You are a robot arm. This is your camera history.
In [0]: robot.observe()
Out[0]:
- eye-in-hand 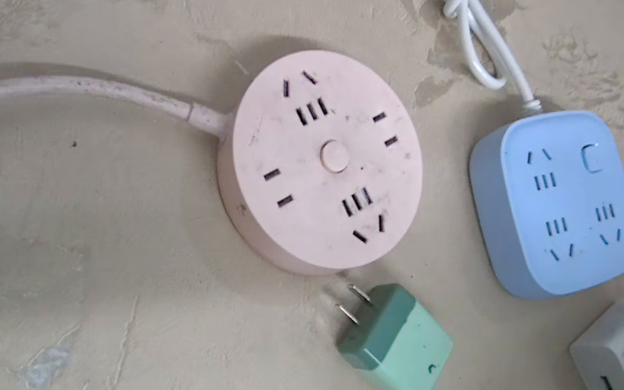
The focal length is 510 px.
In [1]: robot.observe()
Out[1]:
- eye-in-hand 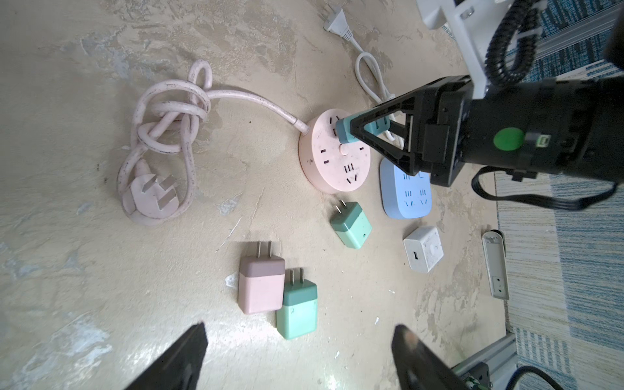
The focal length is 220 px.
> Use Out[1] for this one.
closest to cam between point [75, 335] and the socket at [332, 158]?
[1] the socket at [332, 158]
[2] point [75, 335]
[2] point [75, 335]
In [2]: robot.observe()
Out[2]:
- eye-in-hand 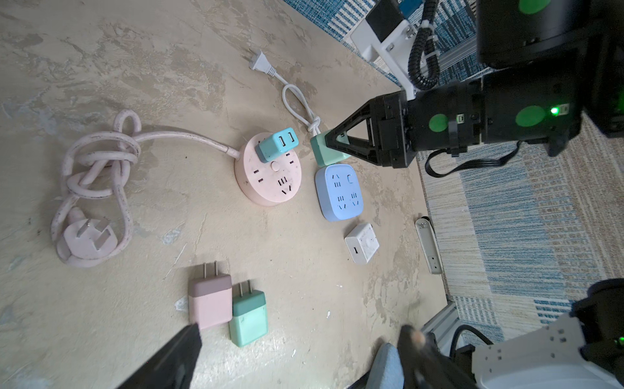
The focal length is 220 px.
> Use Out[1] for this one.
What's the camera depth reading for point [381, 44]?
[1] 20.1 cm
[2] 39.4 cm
[2] 39.4 cm
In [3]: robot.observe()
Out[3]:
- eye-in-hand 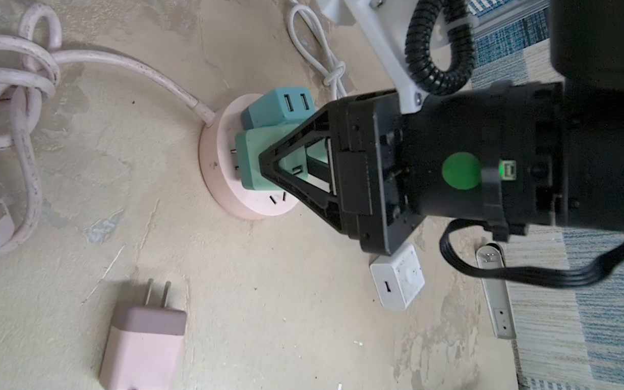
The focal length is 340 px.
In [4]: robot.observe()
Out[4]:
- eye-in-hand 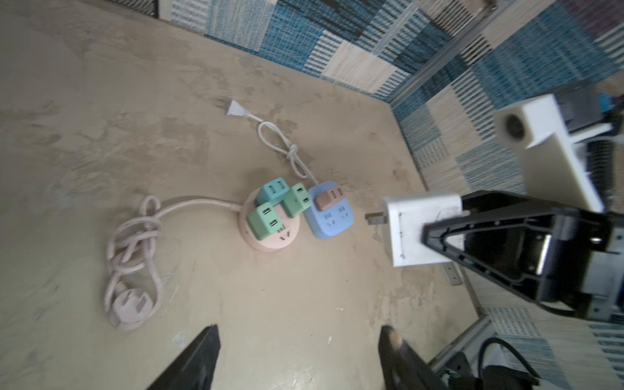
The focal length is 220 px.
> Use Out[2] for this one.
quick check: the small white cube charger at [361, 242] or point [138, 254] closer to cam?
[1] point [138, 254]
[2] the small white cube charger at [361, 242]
[1] point [138, 254]
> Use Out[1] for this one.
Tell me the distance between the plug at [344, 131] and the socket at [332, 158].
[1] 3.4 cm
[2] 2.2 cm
[1] 3.4 cm
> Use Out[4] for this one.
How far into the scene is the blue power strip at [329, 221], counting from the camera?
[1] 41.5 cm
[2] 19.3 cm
[1] 41.5 cm
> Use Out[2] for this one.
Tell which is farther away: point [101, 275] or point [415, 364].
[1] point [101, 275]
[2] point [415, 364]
[1] point [101, 275]
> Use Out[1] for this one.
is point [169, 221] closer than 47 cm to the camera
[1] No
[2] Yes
[2] Yes
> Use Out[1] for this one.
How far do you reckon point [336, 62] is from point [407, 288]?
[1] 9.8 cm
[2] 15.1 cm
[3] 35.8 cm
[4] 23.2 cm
[3] 35.8 cm
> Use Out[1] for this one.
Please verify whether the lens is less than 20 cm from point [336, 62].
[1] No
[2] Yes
[1] No
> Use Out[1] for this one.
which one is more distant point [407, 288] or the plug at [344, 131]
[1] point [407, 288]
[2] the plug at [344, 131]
[1] point [407, 288]
